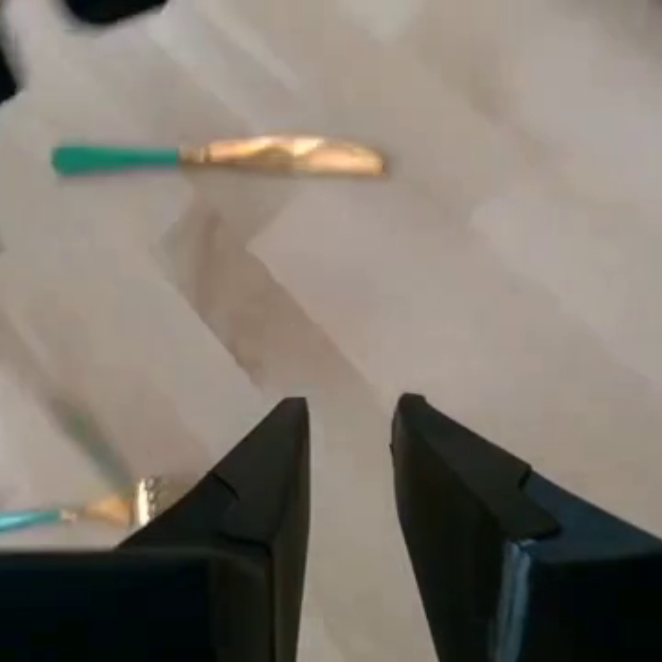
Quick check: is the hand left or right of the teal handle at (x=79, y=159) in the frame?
right
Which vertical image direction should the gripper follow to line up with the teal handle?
up
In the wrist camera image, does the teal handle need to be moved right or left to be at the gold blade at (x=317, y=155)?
right
